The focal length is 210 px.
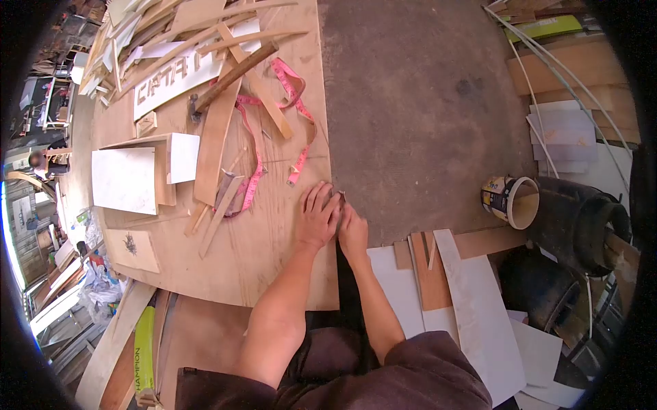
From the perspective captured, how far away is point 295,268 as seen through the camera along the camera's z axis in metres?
0.353

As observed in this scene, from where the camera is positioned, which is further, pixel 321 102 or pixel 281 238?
pixel 281 238

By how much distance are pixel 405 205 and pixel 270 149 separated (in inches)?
40.40

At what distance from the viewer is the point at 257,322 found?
215mm

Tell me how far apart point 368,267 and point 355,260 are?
36 mm

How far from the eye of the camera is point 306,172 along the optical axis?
49.6cm

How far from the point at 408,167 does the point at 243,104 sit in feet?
3.600

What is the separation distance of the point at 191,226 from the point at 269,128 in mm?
375

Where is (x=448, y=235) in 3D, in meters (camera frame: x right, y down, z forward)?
(0.805, 0.253, 1.198)

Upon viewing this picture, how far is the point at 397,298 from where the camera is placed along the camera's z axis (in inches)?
41.33

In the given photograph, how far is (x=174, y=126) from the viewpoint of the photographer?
0.488 meters

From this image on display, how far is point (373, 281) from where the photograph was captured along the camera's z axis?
42.6cm

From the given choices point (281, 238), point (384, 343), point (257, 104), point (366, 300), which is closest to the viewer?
point (384, 343)

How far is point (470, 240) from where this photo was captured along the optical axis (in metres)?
1.089

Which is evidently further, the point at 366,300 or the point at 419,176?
the point at 419,176

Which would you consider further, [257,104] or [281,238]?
[281,238]

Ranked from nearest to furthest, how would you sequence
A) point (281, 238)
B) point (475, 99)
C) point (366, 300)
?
point (366, 300)
point (281, 238)
point (475, 99)

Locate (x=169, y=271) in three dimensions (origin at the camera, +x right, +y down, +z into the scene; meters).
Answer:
(-0.587, 0.276, 0.586)

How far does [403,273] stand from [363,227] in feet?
2.828

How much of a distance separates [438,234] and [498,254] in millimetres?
494

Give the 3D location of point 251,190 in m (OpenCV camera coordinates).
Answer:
(-0.186, -0.017, 0.501)

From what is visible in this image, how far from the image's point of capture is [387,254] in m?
1.264

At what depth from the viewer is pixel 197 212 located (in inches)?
20.63
